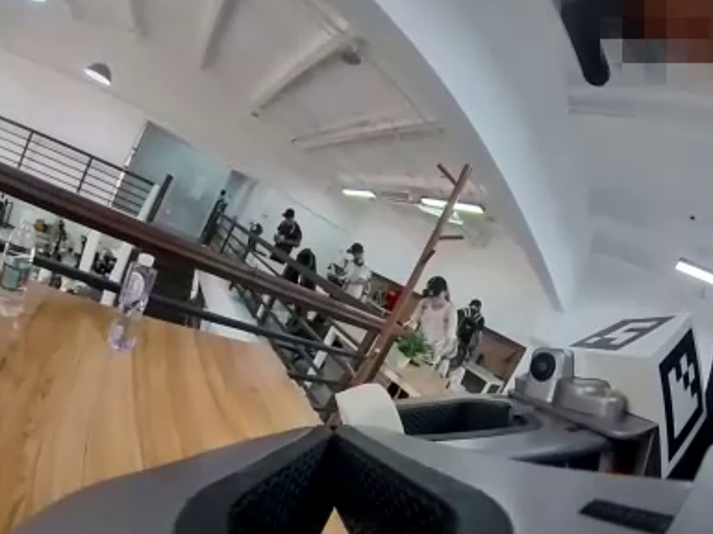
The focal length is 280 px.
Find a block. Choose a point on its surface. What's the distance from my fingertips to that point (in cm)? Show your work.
Where the fingertips would meet: pixel (354, 417), depth ≈ 11.0 cm
Block: pixel (371, 408), depth ≈ 11.3 cm
Ahead = object depth - fingertip depth = 11.3 - 11.0 = 0.3 cm
Right of the fingertips ≈ 0.7 cm
Down from the fingertips ≈ -0.2 cm
Straight-line distance = √(ahead² + right² + down²) = √(0.3² + 0.7² + (-0.2)²) = 0.8 cm
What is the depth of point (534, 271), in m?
2.553
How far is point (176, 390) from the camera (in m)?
0.527
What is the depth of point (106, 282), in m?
0.743
